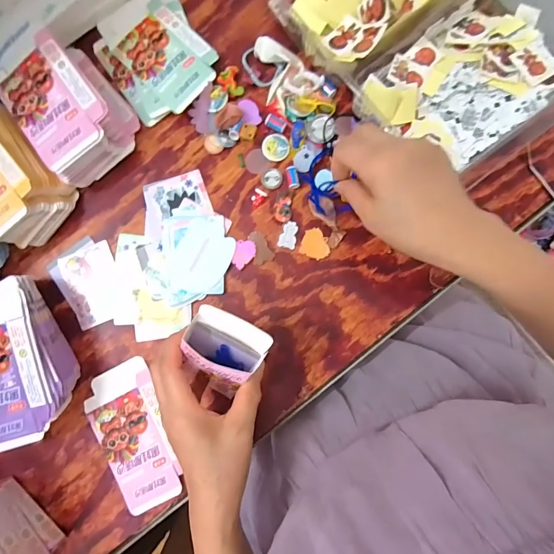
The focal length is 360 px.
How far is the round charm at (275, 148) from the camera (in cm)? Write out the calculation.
Endpoints: (275, 133), (275, 162)
True span ≈ 3.3 cm
Span in pixels = 162 - 133 = 29 px
Depth = focal length × true span / span in pixels = 360 × 3.3 / 29 = 41.0 cm
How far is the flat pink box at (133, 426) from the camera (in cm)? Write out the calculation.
Endpoints: (109, 369), (167, 501)
True span ≈ 15.7 cm
Span in pixels = √((167 - 109)² + (501 - 369)²) = 144 px
Depth = focal length × true span / span in pixels = 360 × 15.7 / 144 = 39.2 cm
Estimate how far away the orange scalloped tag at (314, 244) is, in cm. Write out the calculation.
Endpoints: (315, 227), (315, 259)
True span ≈ 3.5 cm
Span in pixels = 259 - 227 = 32 px
Depth = focal length × true span / span in pixels = 360 × 3.5 / 32 = 39.4 cm
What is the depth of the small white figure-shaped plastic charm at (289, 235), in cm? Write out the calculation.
Endpoints: (292, 221), (285, 248)
True span ≈ 3.1 cm
Span in pixels = √((292 - 285)² + (248 - 221)²) = 28 px
Depth = focal length × true span / span in pixels = 360 × 3.1 / 28 = 39.9 cm
